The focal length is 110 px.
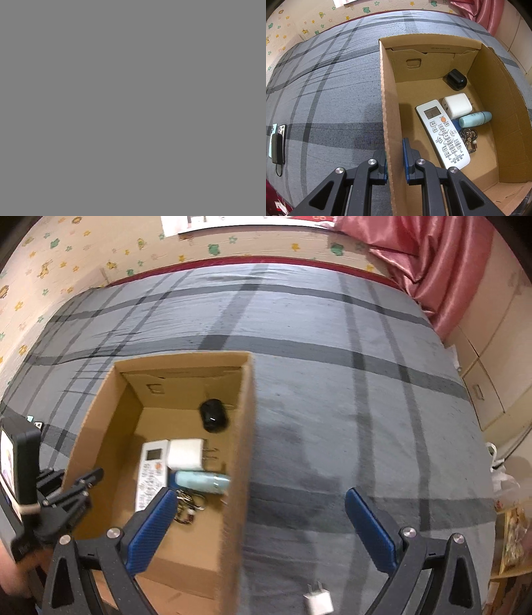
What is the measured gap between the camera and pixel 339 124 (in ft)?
0.678

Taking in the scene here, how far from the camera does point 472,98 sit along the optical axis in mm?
209

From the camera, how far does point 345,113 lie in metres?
0.218

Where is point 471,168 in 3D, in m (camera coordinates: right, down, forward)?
(0.140, 0.110, 0.142)

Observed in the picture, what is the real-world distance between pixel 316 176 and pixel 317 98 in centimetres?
22.0

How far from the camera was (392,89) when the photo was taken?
12.7cm

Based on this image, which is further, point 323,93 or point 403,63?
point 323,93

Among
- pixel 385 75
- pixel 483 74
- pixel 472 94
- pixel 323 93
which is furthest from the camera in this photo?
pixel 323 93

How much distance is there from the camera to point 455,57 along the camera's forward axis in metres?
0.190

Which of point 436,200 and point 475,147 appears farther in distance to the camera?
point 475,147

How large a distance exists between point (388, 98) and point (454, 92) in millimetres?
182

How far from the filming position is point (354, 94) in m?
0.243

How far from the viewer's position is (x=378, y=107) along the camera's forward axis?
0.219 metres

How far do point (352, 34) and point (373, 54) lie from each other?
29.8cm

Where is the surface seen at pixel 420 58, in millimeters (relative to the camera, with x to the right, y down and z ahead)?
(43, -98, 191)

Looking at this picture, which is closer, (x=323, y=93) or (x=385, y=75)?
(x=385, y=75)

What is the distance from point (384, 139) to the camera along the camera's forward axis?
0.255 feet

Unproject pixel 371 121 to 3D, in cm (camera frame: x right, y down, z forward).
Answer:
(-5.4, 2.6, 20.5)

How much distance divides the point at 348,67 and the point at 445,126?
0.319 metres

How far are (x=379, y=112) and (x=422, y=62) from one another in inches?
5.37

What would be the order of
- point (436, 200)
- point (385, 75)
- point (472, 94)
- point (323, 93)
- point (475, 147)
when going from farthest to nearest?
1. point (323, 93)
2. point (472, 94)
3. point (475, 147)
4. point (385, 75)
5. point (436, 200)

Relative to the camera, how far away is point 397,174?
0.254ft

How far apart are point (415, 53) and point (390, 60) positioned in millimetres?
50
